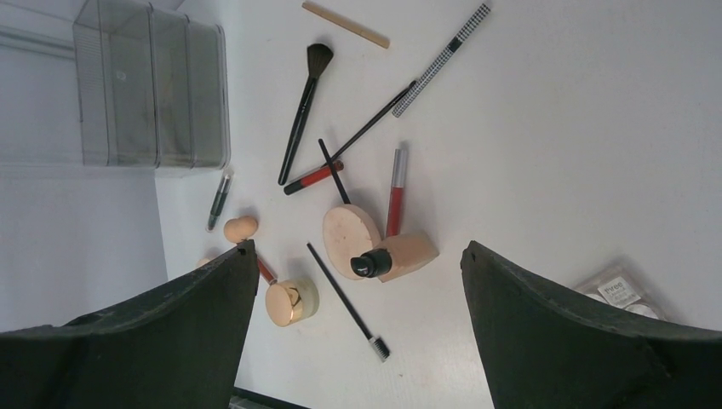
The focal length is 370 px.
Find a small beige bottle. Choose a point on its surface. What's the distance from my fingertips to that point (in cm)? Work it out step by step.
Where the fingertips would meet: at (360, 246), depth ~ 14.9 cm
Small beige bottle: at (404, 251), depth ~ 33.6 cm
Ahead = object depth - fingertip depth = 33.6 - 14.9 = 18.7 cm
Right of the fingertips ~ 3.9 cm
Down from the fingertips ~ 2.6 cm
Distance = sqrt(ahead**2 + right**2 + down**2) = sqrt(18.7**2 + 3.9**2 + 2.6**2) = 19.3 cm
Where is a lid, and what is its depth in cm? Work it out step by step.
Pixel: (372, 264)
Edges: (354, 270), (391, 257)
Size in the image = sqrt((391 - 354)**2 + (270 - 257)**2) = 39 px
Actual size ~ 3.4 cm
Depth = focal length * actual size / size in the image = 370 * 3.4 / 39 = 32.3 cm
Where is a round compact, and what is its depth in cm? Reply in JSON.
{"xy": [352, 236], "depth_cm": 41.1}
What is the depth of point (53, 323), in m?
0.685
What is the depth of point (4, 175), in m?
0.668
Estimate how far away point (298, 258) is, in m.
0.506
